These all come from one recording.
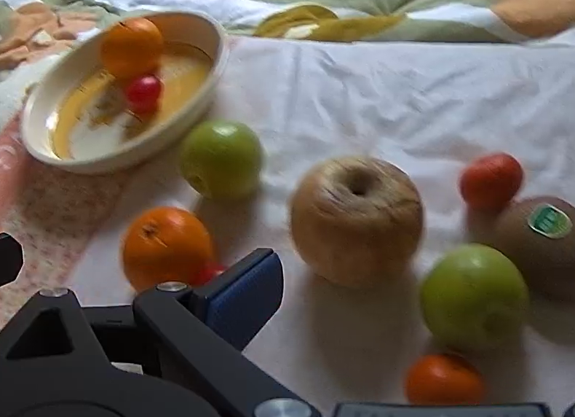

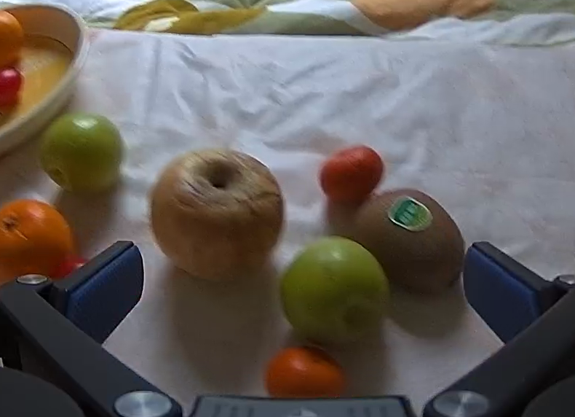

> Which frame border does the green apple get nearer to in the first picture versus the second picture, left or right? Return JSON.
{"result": "right"}
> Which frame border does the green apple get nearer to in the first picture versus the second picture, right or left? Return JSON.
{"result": "right"}
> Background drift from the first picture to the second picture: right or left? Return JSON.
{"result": "left"}
